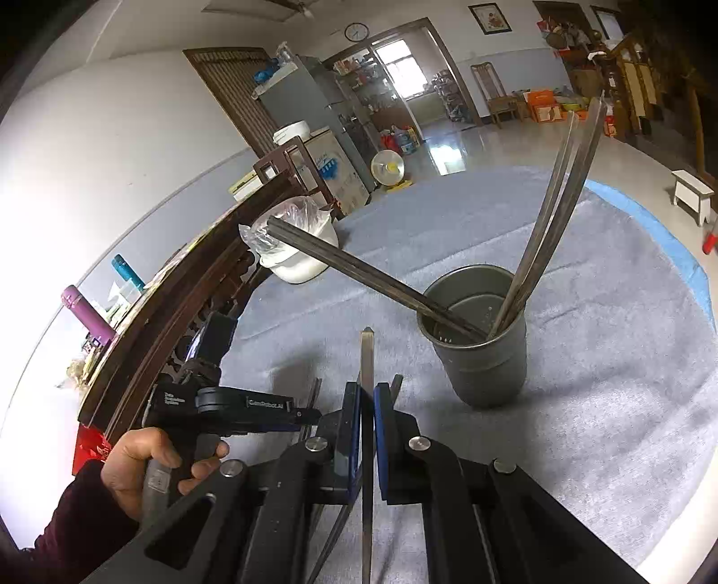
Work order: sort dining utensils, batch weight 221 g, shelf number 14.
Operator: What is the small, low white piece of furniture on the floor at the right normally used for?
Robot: It is normally used for sitting on.
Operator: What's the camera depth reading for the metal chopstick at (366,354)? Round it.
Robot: About 13 cm
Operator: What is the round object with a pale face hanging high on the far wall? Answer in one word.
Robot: Clock
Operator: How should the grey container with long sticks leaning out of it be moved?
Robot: Hold it upright by its sides and move it slowly so the sticks don't tip it over or fall out.
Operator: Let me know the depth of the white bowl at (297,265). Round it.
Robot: About 52 cm
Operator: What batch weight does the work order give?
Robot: The work order gives a batch weight of 221 g.
